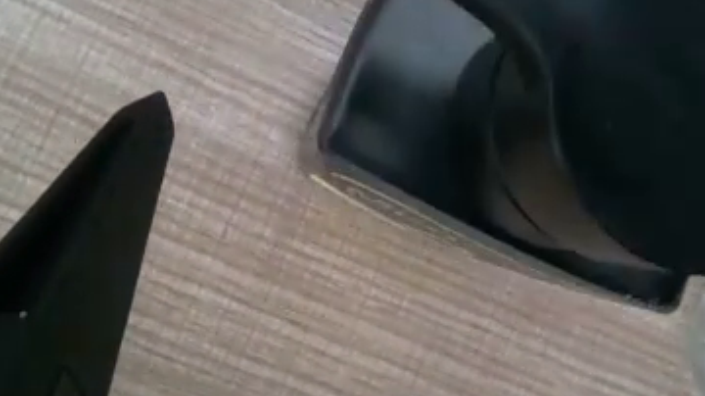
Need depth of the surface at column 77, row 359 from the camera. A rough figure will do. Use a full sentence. In this image, the depth of the surface at column 77, row 359 is roughly 8 cm.
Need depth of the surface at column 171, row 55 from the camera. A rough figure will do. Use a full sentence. In this image, the depth of the surface at column 171, row 55 is roughly 18 cm.
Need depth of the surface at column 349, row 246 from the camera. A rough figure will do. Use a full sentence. In this image, the depth of the surface at column 349, row 246 is roughly 19 cm.
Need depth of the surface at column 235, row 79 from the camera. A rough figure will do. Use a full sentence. In this image, the depth of the surface at column 235, row 79 is roughly 18 cm.
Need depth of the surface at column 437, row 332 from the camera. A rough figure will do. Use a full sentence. In this image, the depth of the surface at column 437, row 332 is roughly 19 cm.
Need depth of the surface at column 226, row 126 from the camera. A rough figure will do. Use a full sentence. In this image, the depth of the surface at column 226, row 126 is roughly 18 cm.
